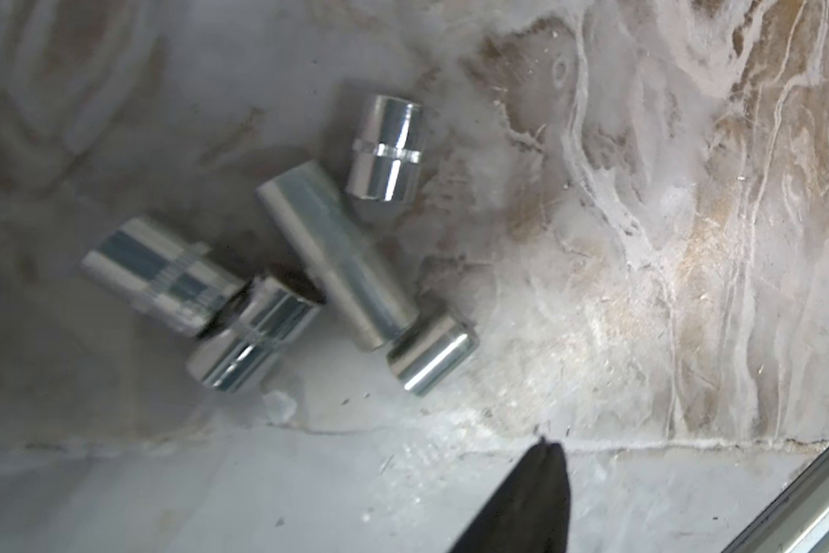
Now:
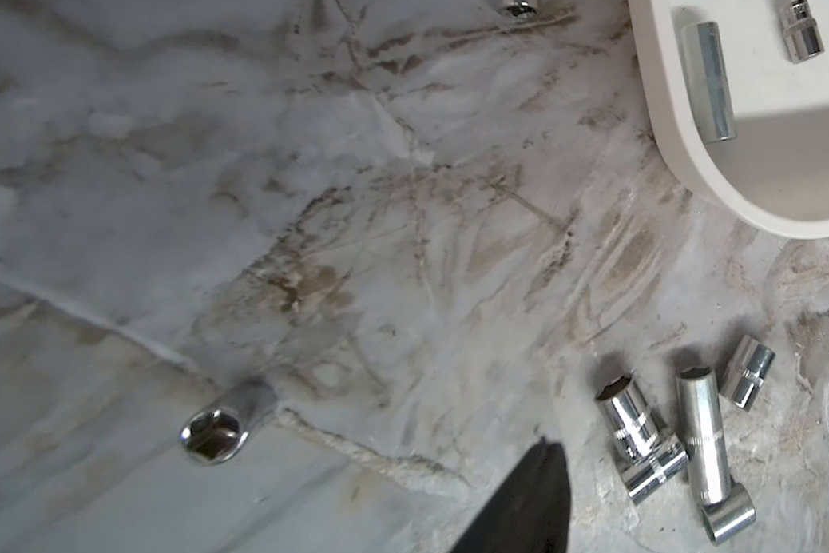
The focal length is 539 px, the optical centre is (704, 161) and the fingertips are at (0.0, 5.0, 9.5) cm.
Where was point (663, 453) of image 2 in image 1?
[260, 309]
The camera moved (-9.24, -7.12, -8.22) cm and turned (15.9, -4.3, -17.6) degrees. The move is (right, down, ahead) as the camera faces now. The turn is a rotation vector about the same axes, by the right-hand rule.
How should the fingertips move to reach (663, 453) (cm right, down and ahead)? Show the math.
Match in image 1: (260, 309)
Lens distortion: small
Corrected for the turn = (260, 309) rotated by (-15.9, 4.3, 17.6) degrees = (245, 323)
Shift in x = 245 - 663 = -418 px
Pixels from centre = 245 - 704 = -459 px
Depth = (focal length * move right - pixels from centre * move ahead) / shift = (539 * (-9.24) - (-459) * (-8.22)) / (-418) = (-4980.36 - 3772.98) / (-418) = -8753.34 / (-418) = 20.9 cm
Right of the camera ≈ -1.6 cm
Down from the camera ≈ 10.5 cm
From the fingertips = (right, down, depth) - fingertips = (-1.6, 10.5, 20.9) - (0.0, 5.0, 9.5) = (-1.6, 5.5, 11.4) cm
Between the fingers? no
